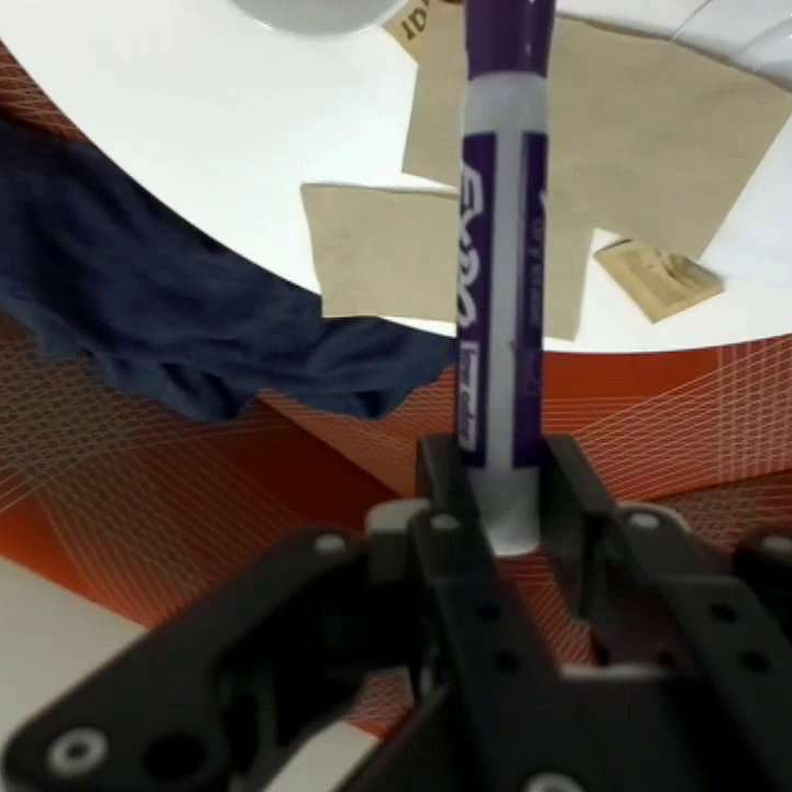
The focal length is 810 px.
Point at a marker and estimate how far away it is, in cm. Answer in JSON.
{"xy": [520, 163], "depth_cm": 16.0}
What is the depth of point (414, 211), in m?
0.468
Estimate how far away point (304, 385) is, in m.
1.031
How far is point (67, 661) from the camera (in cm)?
113.3
